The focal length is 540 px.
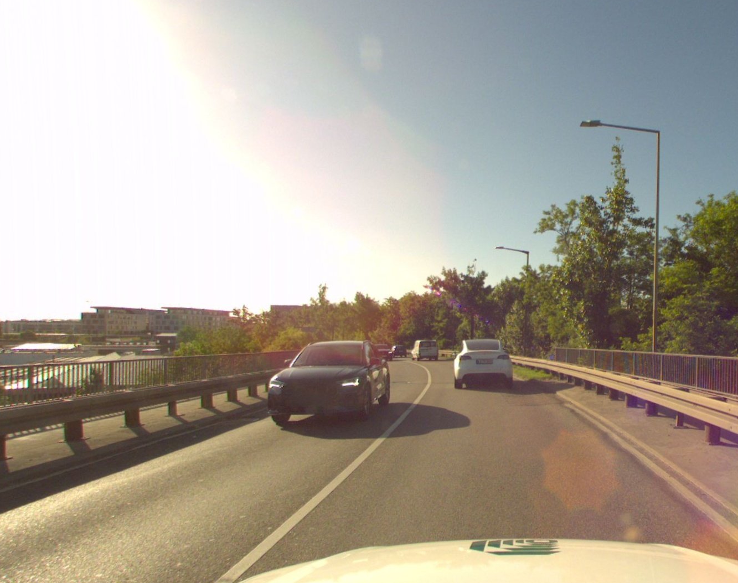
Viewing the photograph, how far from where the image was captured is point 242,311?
73.4m

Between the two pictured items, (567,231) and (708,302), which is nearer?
(708,302)

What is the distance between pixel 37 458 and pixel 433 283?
39402mm

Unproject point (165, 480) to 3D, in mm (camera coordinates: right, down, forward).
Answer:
(-2214, 2150, 6769)

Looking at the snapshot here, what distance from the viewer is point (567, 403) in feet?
37.5

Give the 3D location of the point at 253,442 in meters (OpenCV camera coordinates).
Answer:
(-1.68, 2.32, 8.83)

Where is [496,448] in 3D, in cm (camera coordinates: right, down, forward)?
(176, 213, 708)

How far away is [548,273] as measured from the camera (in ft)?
101

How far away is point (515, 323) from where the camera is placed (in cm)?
5087

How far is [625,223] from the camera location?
960 inches

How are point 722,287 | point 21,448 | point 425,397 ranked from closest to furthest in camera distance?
1. point 21,448
2. point 425,397
3. point 722,287

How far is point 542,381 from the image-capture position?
17308 mm

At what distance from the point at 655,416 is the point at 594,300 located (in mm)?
17947

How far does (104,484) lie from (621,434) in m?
6.61

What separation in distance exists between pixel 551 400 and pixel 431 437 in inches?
205

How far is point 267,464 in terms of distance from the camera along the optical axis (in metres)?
7.21

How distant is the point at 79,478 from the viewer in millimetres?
7302

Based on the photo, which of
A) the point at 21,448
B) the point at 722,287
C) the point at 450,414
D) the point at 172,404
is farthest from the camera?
the point at 722,287

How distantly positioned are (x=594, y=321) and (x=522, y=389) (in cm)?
1132

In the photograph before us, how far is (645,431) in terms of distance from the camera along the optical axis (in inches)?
283

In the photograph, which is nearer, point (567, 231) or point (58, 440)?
point (58, 440)

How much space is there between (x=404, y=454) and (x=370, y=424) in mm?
2947
